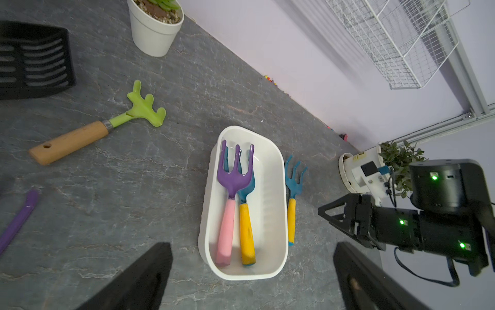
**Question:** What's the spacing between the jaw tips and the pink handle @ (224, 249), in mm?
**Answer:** Close to 225 millimetres.

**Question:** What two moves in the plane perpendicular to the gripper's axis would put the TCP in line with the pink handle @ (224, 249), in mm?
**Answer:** Move the gripper 42 millimetres to the left and 179 millimetres down.

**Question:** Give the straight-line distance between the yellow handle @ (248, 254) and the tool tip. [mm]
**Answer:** Approximately 251 millimetres.

